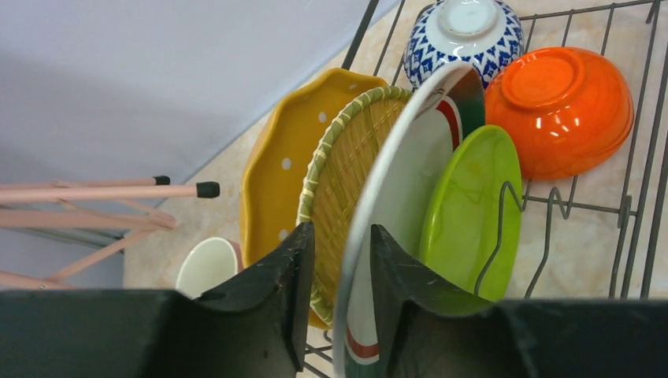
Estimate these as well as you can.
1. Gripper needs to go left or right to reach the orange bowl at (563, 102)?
Right.
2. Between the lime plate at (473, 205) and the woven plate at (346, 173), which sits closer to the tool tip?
The woven plate.
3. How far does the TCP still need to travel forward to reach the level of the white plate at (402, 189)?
4.2 cm.
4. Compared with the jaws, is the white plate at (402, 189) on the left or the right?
Right.
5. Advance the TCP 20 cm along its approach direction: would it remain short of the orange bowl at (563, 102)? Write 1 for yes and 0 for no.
0
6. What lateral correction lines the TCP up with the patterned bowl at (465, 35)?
Right: 10.8 cm.
